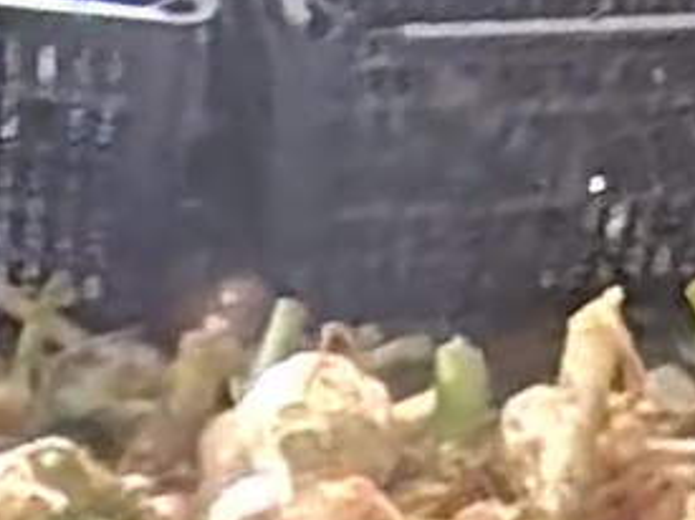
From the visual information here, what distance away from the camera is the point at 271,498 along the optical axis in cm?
57.4

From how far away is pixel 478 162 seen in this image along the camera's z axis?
39.21 inches

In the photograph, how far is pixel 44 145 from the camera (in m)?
0.916

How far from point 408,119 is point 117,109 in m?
0.165

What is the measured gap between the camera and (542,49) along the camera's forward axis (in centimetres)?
95.6

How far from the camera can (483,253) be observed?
1.041m

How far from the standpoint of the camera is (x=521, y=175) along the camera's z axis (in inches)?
39.68

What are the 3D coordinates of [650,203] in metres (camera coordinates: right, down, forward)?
(0.181, -0.035, 1.046)

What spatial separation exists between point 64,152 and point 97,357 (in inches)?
4.53

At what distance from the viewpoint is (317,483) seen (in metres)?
0.571

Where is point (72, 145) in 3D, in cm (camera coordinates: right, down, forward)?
(-15.0, -6.2, 92.0)

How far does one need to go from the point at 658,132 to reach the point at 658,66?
0.049 meters

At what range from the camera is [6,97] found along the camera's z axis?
90.2 centimetres

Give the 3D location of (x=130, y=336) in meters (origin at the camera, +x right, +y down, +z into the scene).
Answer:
(-0.117, 0.041, 0.914)

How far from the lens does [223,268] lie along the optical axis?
1001 millimetres
